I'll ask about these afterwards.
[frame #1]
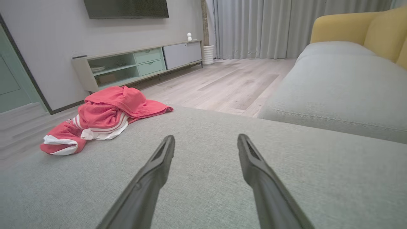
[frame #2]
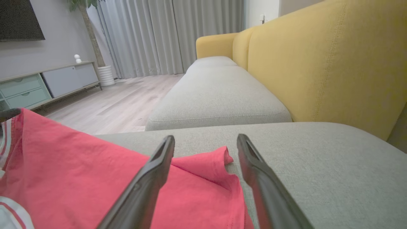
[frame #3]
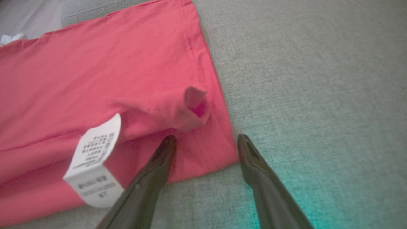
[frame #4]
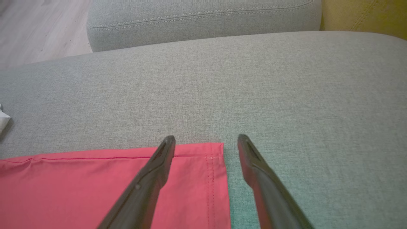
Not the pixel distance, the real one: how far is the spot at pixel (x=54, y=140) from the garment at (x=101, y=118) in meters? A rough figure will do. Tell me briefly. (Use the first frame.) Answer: Somewhere around 0.1 metres.
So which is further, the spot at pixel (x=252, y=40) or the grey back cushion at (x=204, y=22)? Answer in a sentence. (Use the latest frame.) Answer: That would be the grey back cushion at (x=204, y=22).
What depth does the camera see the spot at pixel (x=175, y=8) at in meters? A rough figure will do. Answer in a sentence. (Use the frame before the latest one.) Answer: It's roughly 0.2 metres from the lens.
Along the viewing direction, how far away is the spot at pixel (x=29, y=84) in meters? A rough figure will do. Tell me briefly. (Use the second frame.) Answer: 1.6 metres from the camera.
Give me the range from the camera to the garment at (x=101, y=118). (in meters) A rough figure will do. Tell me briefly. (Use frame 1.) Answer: Depth: 0.4 metres.
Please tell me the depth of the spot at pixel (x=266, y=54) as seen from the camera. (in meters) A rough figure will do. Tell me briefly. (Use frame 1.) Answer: Depth: 3.3 metres.
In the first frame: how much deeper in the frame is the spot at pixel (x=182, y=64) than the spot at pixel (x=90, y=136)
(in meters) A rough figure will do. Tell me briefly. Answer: Looks like 2.2 metres.
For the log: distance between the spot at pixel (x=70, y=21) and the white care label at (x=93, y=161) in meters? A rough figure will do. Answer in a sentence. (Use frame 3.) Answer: I'd say 0.4 metres.
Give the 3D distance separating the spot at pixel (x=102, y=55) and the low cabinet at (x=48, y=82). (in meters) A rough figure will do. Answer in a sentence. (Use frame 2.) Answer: The distance is about 1.6 metres.
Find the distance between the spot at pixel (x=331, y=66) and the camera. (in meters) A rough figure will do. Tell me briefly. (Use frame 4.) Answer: Somewhere near 0.2 metres.
